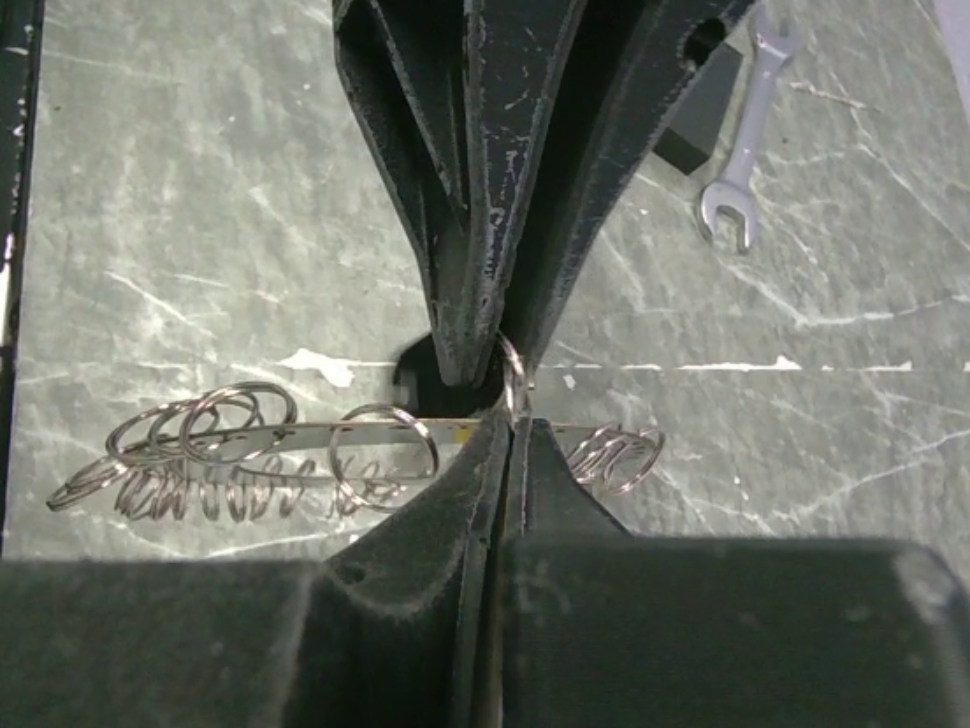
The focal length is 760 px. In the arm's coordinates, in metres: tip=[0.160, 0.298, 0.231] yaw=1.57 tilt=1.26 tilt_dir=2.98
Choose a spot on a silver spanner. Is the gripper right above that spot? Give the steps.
Silver spanner: at (728, 196)
Spot straight below the gripper: (312, 536)
Offset right in the picture ≈ 0.244 m
Offset up in the picture ≈ 0.231 m
Picture right, in the arm's axes = (cos(yaw), sin(yaw)) = (cos(1.57), sin(1.57)) = (0.001, 1.000)
Picture up, in the arm's axes = (-sin(yaw), cos(yaw)) = (-1.000, 0.001)
Move = offset right · picture right + offset up · picture up = 0.244 · (0.001, 1.000) + 0.231 · (-1.000, 0.001) = (-0.231, 0.244) m
Goal = tip + move = (0.160, 0.298) + (-0.231, 0.244) = (-0.071, 0.542) m
Length of the move = √((-0.231)² + 0.244²) = 0.336 m
Lined up (within 0.02 m)? 0.336 ≥ 0.02, so no
